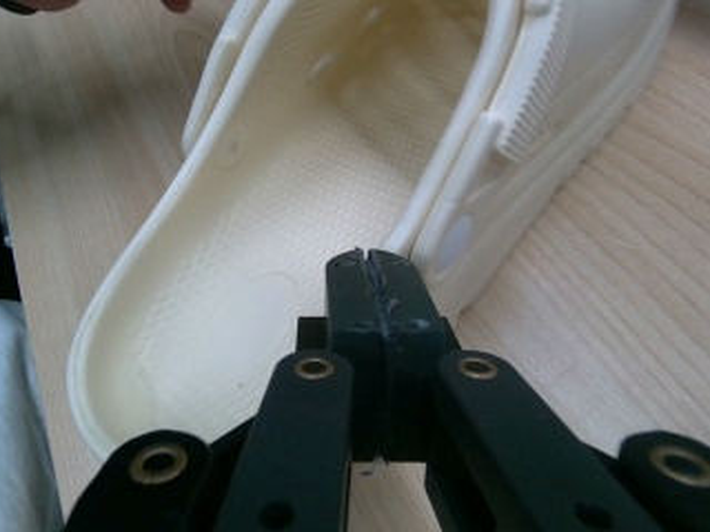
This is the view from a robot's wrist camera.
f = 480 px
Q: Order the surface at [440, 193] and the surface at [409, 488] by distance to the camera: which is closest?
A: surface at [440, 193]
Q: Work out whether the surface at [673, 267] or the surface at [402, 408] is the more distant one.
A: surface at [673, 267]
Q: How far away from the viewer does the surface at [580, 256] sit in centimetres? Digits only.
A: 16.6
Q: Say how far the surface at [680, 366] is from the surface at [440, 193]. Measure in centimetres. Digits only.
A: 10.0
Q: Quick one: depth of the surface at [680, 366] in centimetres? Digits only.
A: 14.4
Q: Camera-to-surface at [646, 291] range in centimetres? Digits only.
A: 15.7
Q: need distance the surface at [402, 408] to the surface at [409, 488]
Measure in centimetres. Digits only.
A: 7.6
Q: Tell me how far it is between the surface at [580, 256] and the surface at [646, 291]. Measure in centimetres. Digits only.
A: 2.2
